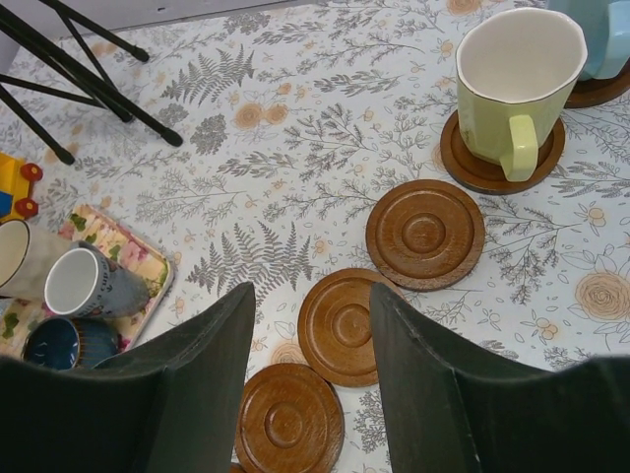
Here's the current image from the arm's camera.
### Please provide the x, y, z coordinates, in inches, of the yellow-green mug in a frame centered at the closed fingertips of the gripper and aligned with the camera (x right, y down, z forward).
(6.3, -6.2, 5.6)

### Could you estimate how far the light blue cup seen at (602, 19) is from the gripper's fingertips in each direction? Please give signed x, y, z in inches, where the axes are x right, y down, z forward.
(8.4, -7.2, 5.2)

